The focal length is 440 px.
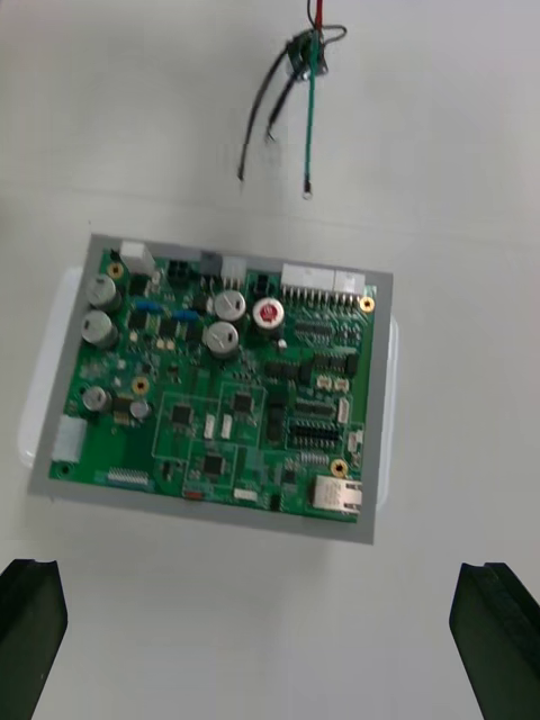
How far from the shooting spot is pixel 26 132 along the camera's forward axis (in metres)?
0.483

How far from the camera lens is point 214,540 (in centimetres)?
37.6

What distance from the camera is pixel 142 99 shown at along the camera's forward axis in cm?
49.5

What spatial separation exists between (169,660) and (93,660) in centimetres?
6.1

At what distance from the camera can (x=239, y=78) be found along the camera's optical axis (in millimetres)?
503

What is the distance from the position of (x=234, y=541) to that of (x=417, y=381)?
22.0 centimetres

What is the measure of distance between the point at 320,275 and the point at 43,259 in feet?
1.039

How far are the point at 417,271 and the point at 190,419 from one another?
301 millimetres

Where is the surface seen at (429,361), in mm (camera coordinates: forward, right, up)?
(420, 157, 0)

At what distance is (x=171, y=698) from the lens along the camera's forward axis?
0.345m

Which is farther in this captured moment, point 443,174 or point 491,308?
point 443,174

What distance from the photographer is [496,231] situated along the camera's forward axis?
457 mm

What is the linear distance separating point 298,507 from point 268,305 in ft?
0.376

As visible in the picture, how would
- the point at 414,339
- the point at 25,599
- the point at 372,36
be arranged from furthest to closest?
1. the point at 372,36
2. the point at 414,339
3. the point at 25,599

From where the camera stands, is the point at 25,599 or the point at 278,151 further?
the point at 278,151

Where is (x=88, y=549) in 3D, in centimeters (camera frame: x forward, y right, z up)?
(37.4, -14.9, -16.0)

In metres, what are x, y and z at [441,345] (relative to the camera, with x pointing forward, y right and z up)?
(0.424, 0.171, 0.015)

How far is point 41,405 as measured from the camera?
39.9 cm

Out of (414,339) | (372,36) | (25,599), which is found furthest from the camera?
(372,36)

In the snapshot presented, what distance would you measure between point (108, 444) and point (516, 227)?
17.72 inches

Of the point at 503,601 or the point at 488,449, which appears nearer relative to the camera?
the point at 503,601

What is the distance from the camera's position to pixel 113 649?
35.4 centimetres

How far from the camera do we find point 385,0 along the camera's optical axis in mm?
534
